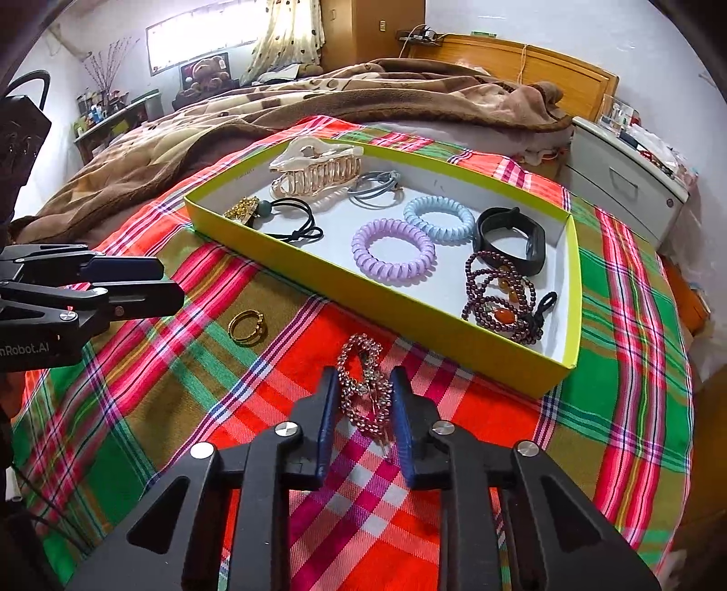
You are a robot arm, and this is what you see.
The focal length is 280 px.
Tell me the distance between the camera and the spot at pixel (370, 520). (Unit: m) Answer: Maybe 0.088 m.
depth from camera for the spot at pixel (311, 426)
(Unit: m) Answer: Somewhere near 0.081 m.
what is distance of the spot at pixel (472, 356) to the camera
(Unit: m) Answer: 0.119 m, roughly.
